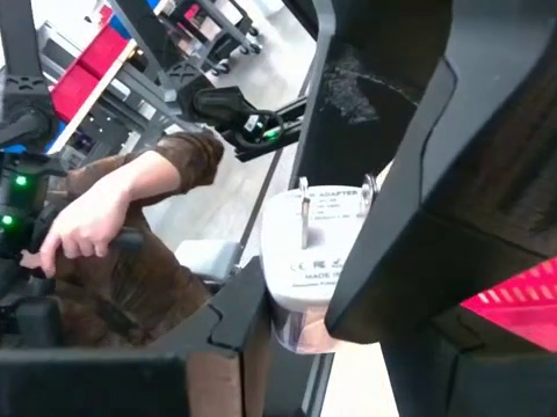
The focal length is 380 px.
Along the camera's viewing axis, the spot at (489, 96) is 4 centimetres out.
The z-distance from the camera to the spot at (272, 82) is 307 centimetres.
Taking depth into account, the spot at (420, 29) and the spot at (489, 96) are 7 centimetres apart.
